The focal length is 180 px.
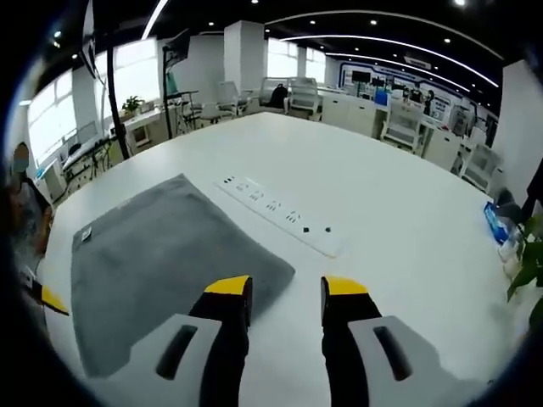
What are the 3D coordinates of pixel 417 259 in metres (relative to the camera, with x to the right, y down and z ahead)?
(0.213, 0.096, 0.207)

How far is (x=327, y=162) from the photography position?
1.467 feet

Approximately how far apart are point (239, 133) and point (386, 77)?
5729 mm

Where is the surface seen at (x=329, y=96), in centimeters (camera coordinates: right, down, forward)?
(68.7, -144.2, 219.0)

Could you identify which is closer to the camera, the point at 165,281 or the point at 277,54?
the point at 165,281

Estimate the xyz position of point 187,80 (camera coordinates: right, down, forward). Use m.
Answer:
(-2.296, -2.873, 3.229)

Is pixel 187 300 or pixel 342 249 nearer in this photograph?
pixel 187 300

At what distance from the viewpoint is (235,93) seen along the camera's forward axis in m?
2.868

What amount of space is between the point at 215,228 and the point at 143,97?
462.8cm

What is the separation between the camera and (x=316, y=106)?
2332 mm

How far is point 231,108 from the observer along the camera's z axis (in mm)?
2858

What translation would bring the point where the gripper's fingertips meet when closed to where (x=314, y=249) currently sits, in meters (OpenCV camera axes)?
(0.034, 0.016, 0.107)

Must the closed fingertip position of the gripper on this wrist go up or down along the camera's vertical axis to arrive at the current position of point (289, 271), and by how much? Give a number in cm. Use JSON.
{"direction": "down", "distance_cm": 3.5}

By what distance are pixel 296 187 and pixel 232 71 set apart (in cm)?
429.5

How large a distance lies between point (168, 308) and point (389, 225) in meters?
0.351

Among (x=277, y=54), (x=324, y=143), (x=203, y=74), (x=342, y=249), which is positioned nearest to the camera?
(x=342, y=249)

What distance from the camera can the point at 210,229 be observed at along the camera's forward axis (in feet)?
0.845

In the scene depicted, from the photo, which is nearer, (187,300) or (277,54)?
(187,300)

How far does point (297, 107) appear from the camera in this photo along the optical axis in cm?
243.8

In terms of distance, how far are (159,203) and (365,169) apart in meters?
0.486

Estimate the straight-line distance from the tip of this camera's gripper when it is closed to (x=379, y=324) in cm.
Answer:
8.2

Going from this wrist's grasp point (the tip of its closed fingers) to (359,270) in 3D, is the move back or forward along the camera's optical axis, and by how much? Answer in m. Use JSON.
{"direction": "forward", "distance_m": 0.078}

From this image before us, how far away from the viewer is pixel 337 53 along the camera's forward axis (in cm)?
508.4

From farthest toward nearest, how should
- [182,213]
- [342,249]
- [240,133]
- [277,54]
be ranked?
[277,54] → [240,133] → [182,213] → [342,249]

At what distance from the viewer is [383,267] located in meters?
0.205

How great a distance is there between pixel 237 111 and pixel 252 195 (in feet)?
11.044

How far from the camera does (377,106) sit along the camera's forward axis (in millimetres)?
1996
